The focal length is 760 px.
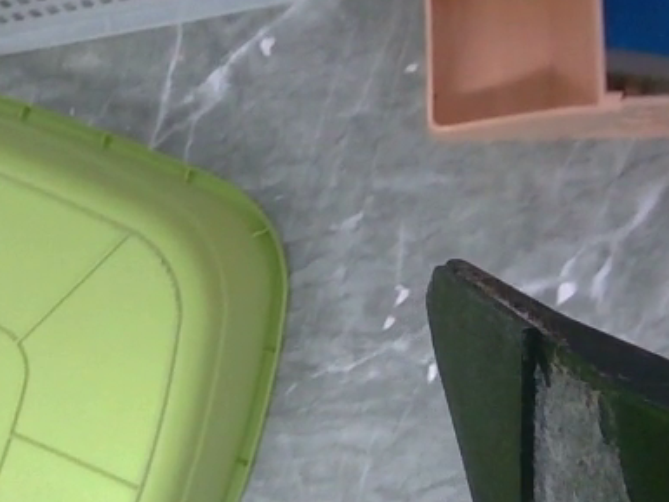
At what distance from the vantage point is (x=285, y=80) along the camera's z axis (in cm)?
39.5

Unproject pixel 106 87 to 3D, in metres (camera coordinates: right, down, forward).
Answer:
(-0.127, -0.091, 0.403)

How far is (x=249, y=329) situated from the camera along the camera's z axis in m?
0.360

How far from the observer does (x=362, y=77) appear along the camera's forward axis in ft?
1.284

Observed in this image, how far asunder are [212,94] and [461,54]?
13.0 cm

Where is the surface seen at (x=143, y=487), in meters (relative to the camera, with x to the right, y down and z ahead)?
(-0.082, 0.100, 0.323)

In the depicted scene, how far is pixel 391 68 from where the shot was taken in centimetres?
39.0

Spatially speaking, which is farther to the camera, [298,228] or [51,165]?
[298,228]

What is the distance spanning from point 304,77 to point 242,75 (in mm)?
34

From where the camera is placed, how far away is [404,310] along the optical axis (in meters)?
0.392

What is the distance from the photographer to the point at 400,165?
15.39 inches

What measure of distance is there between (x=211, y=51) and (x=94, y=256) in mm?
140

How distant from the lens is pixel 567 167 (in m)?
0.384

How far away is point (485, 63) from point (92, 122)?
0.211 meters

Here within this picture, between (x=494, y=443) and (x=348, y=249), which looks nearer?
(x=494, y=443)

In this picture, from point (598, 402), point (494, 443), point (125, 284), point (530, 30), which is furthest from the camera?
point (530, 30)

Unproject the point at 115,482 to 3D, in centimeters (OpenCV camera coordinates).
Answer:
(-9.4, 9.9, 32.2)

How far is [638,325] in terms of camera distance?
15.07 inches

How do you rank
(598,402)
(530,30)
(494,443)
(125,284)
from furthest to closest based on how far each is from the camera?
(530,30), (125,284), (494,443), (598,402)

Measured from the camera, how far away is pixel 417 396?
1.287ft

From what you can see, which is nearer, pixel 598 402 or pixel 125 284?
pixel 598 402

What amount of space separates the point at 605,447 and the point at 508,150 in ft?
1.030

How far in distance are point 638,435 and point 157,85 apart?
14.25 inches
